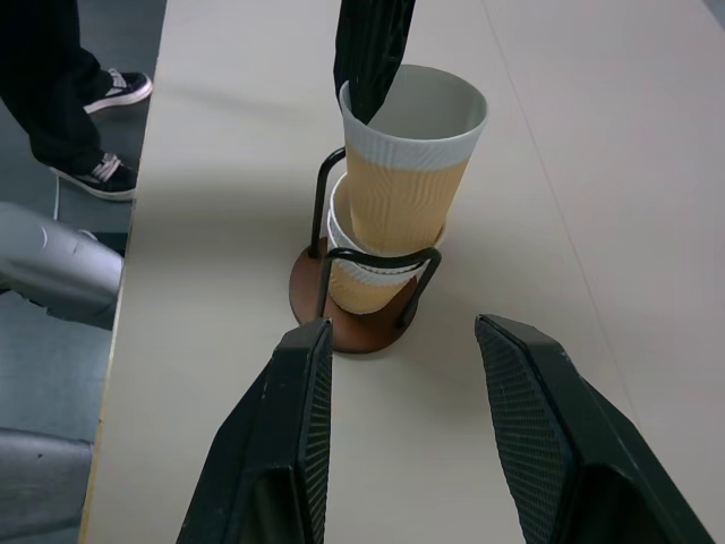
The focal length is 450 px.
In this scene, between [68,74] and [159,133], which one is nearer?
[159,133]

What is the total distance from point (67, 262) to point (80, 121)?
33.21 inches

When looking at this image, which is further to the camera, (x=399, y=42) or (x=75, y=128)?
(x=75, y=128)

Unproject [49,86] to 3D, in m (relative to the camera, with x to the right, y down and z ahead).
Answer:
(-0.688, -0.412, 0.989)

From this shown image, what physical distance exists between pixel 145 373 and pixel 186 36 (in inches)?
14.14

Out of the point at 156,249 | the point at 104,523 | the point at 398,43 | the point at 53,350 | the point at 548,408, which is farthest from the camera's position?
the point at 53,350

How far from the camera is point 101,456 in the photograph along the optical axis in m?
0.281

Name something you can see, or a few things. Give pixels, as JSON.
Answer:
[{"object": "wire cup holder", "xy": [350, 313]}]

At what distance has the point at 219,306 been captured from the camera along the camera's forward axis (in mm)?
335

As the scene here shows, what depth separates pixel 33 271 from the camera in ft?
1.353

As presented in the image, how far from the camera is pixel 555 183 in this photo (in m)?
0.458

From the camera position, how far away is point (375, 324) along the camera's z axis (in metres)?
0.337

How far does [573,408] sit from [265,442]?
45 millimetres

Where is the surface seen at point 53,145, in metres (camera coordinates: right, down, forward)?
(-0.741, -0.306, 1.082)

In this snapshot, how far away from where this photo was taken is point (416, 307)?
350 millimetres

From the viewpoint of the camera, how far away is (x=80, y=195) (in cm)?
121.4

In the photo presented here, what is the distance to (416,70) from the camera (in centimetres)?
21.5

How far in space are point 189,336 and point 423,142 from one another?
0.222 metres
